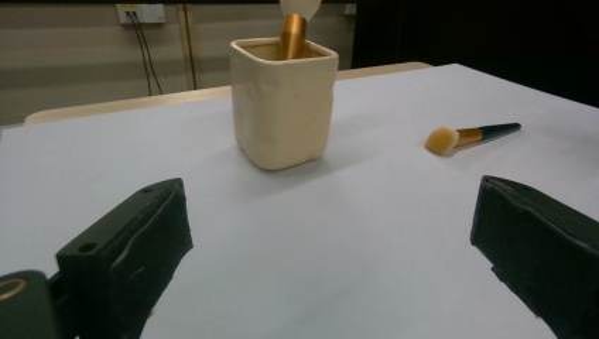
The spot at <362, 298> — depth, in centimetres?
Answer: I'd say 20 cm.
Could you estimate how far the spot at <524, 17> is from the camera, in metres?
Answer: Close to 0.95 m.
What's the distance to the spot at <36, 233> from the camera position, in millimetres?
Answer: About 222 mm from the camera.
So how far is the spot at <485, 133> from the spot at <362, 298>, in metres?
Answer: About 0.29 m, straight-line.
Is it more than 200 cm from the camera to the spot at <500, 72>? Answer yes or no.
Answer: No.
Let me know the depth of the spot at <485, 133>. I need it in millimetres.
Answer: It's about 380 mm away.
